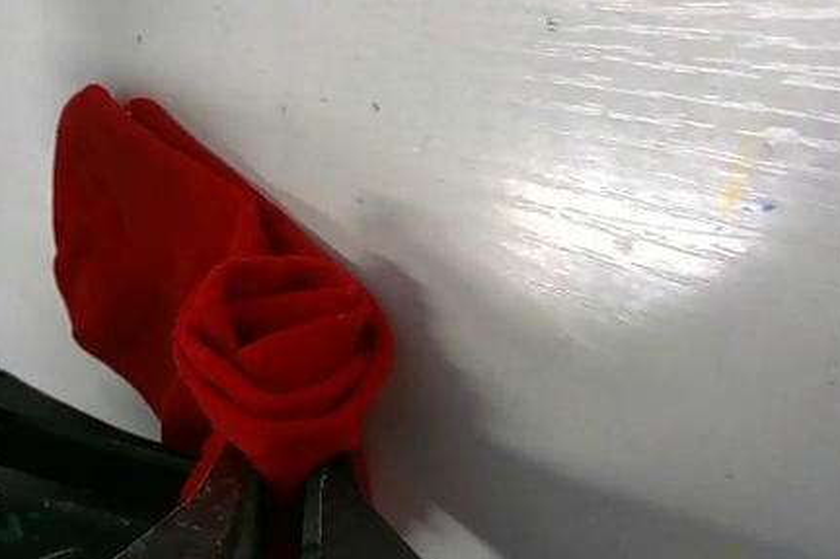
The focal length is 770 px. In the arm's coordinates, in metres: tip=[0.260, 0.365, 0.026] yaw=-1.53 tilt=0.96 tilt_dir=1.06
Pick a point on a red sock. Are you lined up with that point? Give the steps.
Red sock: pixel (207, 298)
Where the gripper would land if lowered straight down: (355, 420)
Error right in the picture ~ -0.006 m
Error up in the picture ~ 0.032 m
Picture right, in the arm's axes = (cos(yaw), sin(yaw)) = (cos(-1.53), sin(-1.53)) = (0.041, -0.999)
Picture up, in the arm's axes = (-sin(yaw), cos(yaw)) = (0.999, 0.041)
Move = error right * picture right + error up * picture up = -0.006 * (0.041, -0.999) + 0.032 * (0.999, 0.041) = (0.032, 0.007) m
New position = tip + move = (0.260, 0.365) + (0.032, 0.007) = (0.292, 0.372) m
Length of the move = sqrt(0.032**2 + 0.007**2) = 0.033 m
Lined up (within 0.02 m)? 0.033 >= 0.02, so no
